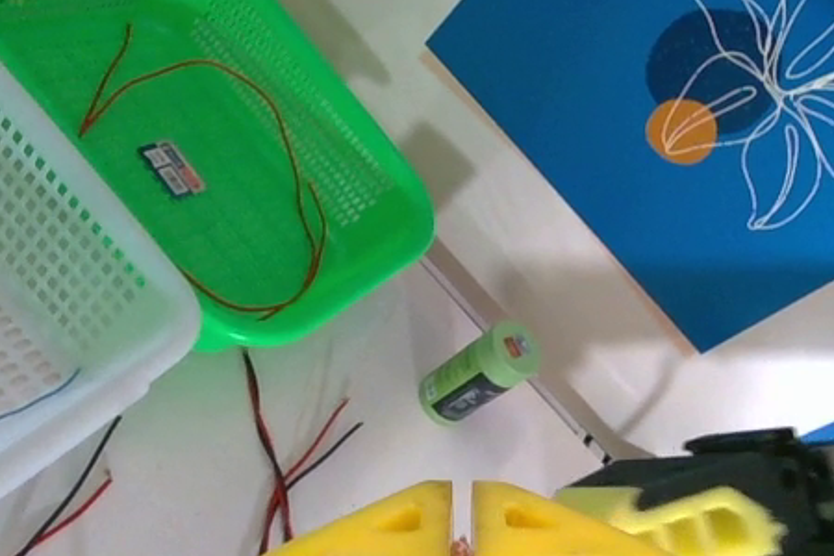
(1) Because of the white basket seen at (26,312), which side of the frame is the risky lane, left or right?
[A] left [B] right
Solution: A
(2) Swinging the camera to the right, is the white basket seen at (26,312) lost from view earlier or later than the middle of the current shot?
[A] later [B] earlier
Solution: B
